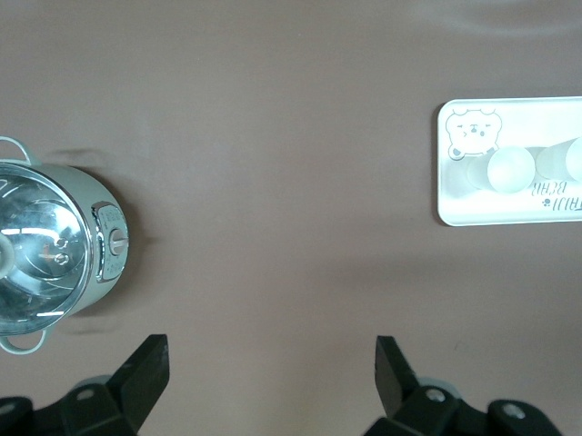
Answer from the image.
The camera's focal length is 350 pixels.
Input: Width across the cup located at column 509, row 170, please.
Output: 2.7 inches
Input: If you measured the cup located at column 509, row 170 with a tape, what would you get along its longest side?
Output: 4.2 inches
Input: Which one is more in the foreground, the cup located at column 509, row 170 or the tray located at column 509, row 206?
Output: the cup
